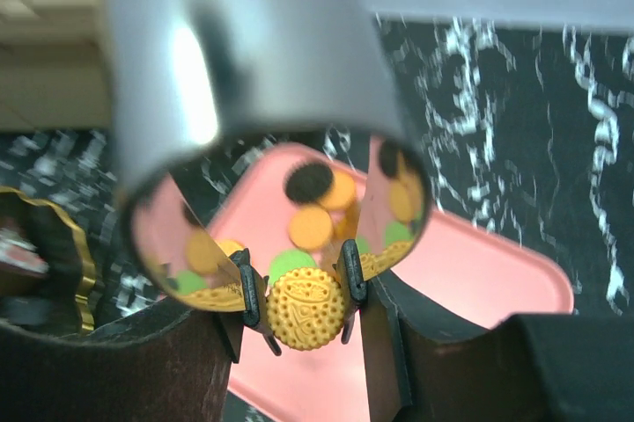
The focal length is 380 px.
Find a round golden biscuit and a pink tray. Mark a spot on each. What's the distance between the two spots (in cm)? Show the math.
Round golden biscuit: pixel (305, 298), depth ≈ 11.4 cm
Pink tray: pixel (486, 279), depth ≈ 33.3 cm
Gap across the image ≈ 15.2 cm
Depth gap = 33.3 - 11.4 = 21.9 cm
Total distance = sqrt(gap across the image^2 + depth gap^2) = sqrt(15.2^2 + 21.9^2) = 26.7 cm
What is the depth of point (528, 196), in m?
0.362
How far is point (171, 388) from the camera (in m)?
0.072
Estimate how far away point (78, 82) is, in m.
0.332
